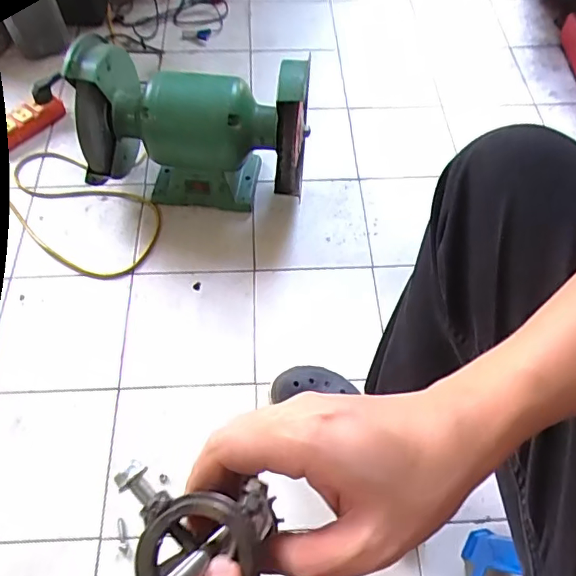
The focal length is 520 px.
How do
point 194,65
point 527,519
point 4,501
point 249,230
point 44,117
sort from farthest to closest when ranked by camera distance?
point 194,65, point 44,117, point 249,230, point 4,501, point 527,519

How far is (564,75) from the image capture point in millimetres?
1151

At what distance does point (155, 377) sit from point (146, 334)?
0.245 ft

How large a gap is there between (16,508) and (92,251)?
40.7cm

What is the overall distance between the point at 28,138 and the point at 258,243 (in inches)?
21.19

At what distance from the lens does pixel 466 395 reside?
248 mm

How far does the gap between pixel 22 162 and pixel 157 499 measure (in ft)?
3.13

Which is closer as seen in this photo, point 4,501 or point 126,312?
point 4,501

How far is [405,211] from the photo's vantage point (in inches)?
36.17

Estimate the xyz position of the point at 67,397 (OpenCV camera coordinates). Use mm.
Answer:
(-318, 157, 755)

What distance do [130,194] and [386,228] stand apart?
0.47m

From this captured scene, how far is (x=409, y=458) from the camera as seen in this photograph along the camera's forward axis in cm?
21.5

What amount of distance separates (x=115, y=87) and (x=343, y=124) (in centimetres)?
50.1

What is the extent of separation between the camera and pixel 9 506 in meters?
0.68

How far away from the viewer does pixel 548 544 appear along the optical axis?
1.076 ft

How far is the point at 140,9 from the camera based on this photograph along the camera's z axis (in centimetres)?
125.5

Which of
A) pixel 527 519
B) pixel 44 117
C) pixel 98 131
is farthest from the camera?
pixel 44 117

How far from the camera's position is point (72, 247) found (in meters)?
0.90

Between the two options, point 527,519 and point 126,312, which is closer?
point 527,519

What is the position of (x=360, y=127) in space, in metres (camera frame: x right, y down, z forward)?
(0.157, -0.351, 1.145)

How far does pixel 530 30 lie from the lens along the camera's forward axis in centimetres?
124.6

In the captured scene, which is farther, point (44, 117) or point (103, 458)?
point (44, 117)

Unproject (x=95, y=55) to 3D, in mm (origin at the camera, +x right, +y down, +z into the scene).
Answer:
(-288, -348, 785)
